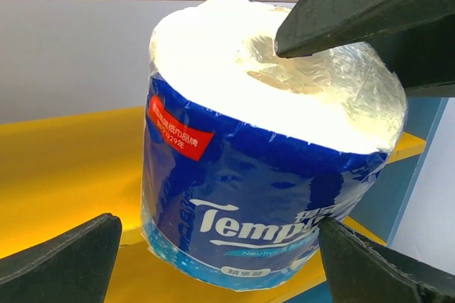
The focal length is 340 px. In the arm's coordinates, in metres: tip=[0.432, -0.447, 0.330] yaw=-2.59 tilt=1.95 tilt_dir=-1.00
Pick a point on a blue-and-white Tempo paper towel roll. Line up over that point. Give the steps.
Blue-and-white Tempo paper towel roll: at (251, 172)
Where the gripper would land: (217, 222)
Offset right in the picture ≈ 0.010 m
Offset up in the picture ≈ -0.027 m (as if seen from straight overhead; perspective puts the point's pixel above the landing spot)
Picture right, in the arm's axes = (cos(yaw), sin(yaw)) = (cos(-2.59), sin(-2.59)) = (-0.852, -0.524)
Picture up, in the arm's axes = (-sin(yaw), cos(yaw)) = (0.524, -0.852)
Move = offset right * picture right + offset up * picture up = 0.010 * (-0.852, -0.524) + (-0.027) * (0.524, -0.852) = (-0.023, 0.018) m
Goal = tip + move = (0.432, -0.447) + (-0.023, 0.018) = (0.409, -0.429) m
Distance to move = sqrt((-0.023)^2 + 0.018^2) = 0.029 m
Already lined up (within 0.02 m)? 0.029 >= 0.02, so no
